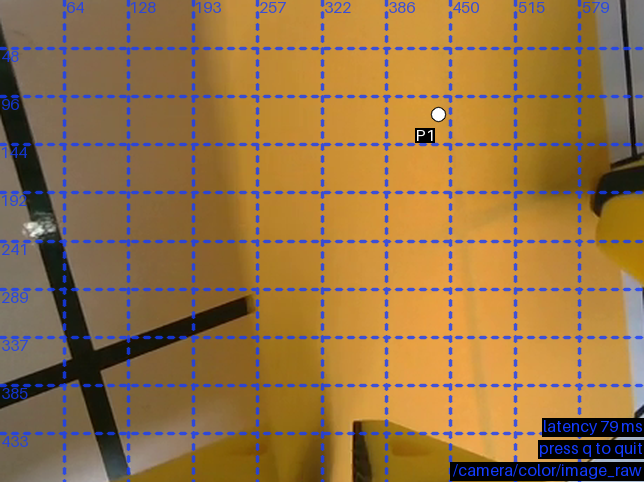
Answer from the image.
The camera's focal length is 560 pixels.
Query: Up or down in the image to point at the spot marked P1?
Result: Up.
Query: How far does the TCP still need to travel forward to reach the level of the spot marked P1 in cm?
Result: 7.6 cm.
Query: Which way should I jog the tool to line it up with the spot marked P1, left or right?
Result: Right.
